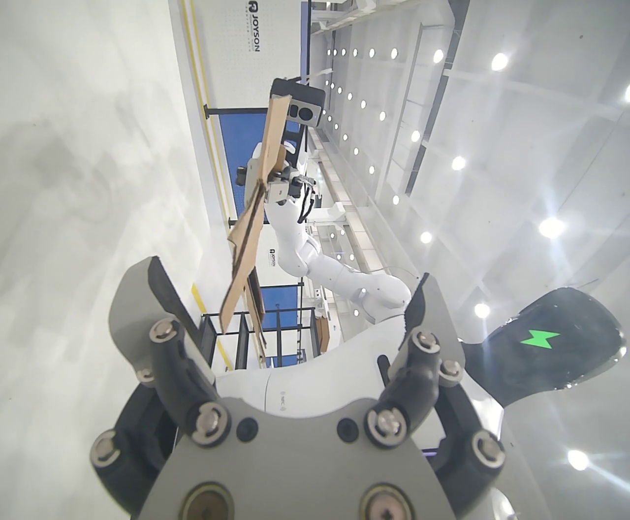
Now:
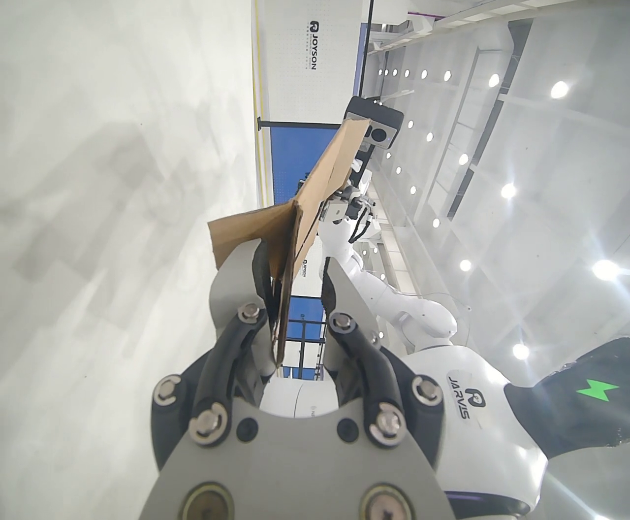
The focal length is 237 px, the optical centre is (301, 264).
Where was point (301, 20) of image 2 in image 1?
[239, 2]
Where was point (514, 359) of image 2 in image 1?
[476, 318]
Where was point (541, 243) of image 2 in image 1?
[490, 209]
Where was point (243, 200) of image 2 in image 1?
[187, 192]
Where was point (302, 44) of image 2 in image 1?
[243, 25]
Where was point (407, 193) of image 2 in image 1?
[366, 173]
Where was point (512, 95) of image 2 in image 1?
[455, 69]
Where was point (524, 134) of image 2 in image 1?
[469, 107]
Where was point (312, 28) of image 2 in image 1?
[251, 8]
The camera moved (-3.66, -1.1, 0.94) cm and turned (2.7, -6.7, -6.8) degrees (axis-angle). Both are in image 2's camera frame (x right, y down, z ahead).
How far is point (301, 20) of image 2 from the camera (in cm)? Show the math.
Match in image 1: (239, 2)
Lens distortion: too large to triangulate
Estimated depth ≈ 212.1 cm
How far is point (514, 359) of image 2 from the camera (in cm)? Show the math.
Match in image 1: (476, 318)
Lens distortion: too large to triangulate
Estimated depth ≈ 336.3 cm
